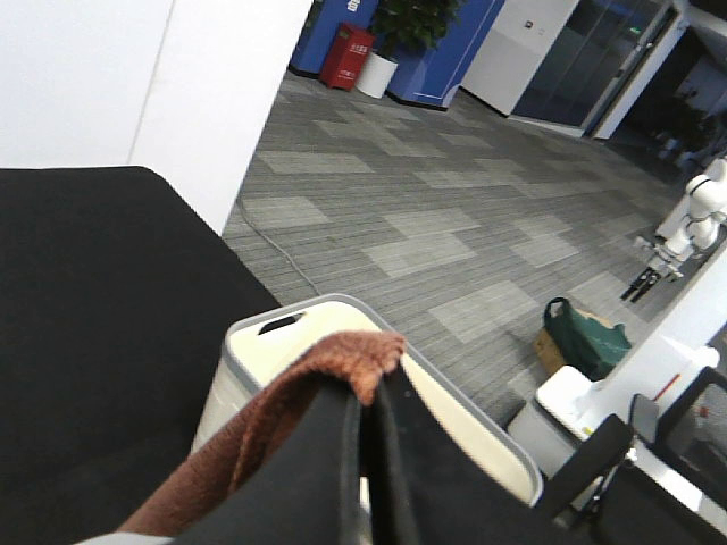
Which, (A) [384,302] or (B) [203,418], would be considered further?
(A) [384,302]

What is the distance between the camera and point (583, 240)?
4.554 metres

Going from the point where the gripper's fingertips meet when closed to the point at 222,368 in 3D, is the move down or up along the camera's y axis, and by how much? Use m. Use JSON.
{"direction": "down", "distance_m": 0.101}

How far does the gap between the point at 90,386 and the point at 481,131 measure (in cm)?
577.8

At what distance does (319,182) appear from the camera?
328.5 cm

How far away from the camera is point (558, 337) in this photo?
2708 mm

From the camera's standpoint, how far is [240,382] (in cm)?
60.2

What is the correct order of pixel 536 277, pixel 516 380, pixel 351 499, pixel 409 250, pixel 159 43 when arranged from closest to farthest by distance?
pixel 351 499
pixel 159 43
pixel 516 380
pixel 409 250
pixel 536 277

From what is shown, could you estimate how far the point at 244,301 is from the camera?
1011 millimetres

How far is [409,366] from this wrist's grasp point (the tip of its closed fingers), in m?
0.655

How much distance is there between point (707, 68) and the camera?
706.0 cm

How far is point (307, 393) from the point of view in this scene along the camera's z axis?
0.374ft

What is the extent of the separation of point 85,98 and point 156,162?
9.72 inches

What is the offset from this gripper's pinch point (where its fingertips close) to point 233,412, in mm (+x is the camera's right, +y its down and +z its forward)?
(-141, 150, 497)

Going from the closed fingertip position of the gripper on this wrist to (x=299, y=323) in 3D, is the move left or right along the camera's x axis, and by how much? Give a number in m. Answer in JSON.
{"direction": "left", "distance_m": 0.084}

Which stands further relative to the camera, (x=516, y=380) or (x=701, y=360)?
(x=516, y=380)

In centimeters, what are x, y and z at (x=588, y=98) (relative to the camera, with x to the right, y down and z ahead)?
(301.8, -198.4, 750.5)

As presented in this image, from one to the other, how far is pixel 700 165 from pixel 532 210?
3.889 meters

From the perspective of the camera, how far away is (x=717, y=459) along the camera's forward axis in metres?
1.368

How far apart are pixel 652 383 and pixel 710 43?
22.166ft

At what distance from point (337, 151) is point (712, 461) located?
113.92 inches

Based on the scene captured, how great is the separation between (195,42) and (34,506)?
89.2cm

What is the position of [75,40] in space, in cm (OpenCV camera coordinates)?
(-48.4, -35.1, 95.9)

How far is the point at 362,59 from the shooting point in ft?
16.199

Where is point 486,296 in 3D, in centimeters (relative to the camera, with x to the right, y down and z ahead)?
(67.7, 26.8, 303.7)

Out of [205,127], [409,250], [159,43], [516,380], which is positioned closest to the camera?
[159,43]

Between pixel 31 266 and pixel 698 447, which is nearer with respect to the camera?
pixel 31 266
